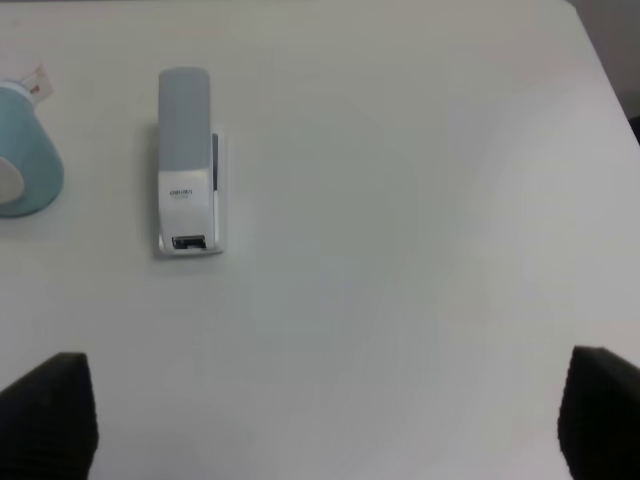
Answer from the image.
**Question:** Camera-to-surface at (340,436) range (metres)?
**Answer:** 0.374

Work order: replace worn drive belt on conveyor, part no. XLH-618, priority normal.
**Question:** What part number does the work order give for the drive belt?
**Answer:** XLH-618

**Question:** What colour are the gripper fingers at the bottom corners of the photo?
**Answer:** Black

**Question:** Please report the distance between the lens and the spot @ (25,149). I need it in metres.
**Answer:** 0.424

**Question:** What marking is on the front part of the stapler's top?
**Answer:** Small dark lettering

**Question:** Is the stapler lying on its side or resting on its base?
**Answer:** The stapler is resting on its base.

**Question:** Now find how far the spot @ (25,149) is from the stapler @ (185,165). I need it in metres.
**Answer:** 0.111

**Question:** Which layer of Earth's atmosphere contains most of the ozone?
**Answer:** The stratosphere

